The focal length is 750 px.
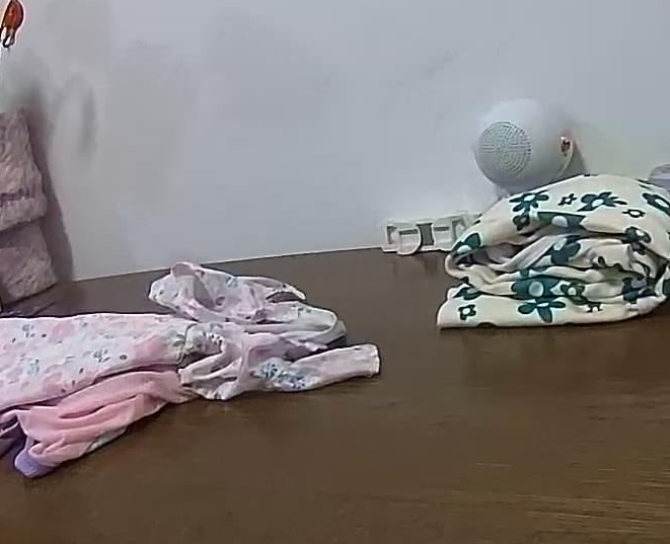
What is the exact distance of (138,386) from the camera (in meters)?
0.413

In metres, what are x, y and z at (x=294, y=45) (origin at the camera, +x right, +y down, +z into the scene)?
(-0.046, -0.225, 0.734)

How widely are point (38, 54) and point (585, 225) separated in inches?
28.99

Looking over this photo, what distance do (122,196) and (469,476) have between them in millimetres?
689

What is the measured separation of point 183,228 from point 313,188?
0.563ft

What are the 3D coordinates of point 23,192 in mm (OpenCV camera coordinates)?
(-387, -111, 893)

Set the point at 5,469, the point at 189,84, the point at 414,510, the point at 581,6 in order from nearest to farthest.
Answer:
1. the point at 414,510
2. the point at 5,469
3. the point at 581,6
4. the point at 189,84

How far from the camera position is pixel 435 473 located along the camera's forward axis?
0.944 feet

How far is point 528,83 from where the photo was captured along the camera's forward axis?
0.640m

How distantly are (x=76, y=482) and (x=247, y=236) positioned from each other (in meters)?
0.479

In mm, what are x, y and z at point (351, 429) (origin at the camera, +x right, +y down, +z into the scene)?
(7, 73, 349)

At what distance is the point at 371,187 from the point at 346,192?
0.028m

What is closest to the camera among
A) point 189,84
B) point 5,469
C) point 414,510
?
point 414,510

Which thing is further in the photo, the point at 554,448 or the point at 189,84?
the point at 189,84

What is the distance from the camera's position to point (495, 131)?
1.969 ft

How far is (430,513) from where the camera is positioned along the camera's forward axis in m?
0.259

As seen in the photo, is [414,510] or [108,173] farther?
[108,173]

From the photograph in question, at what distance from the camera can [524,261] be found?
17.98 inches

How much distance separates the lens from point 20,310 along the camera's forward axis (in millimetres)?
834

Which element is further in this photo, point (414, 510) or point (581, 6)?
point (581, 6)

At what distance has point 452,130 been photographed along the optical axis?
2.238 feet

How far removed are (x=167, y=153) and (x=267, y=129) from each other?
13.2 cm

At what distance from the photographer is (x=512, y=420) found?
320 mm
